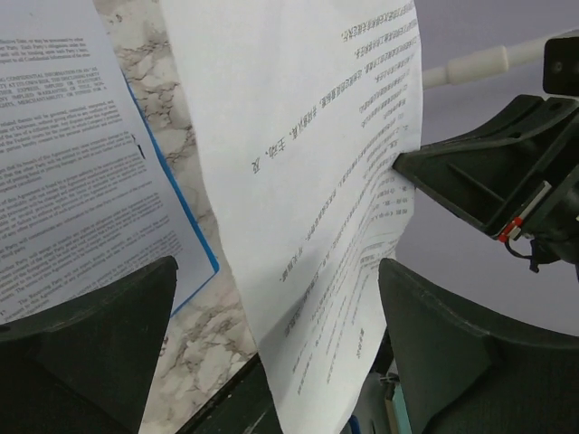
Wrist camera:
> Need depth of the point at (384, 236) from the camera. [cm]
26.4 cm
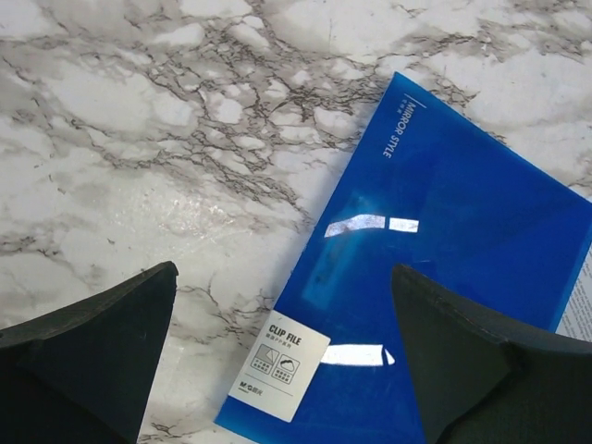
> Need depth of the point at (31, 283) from the camera. [cm]
27.1 cm
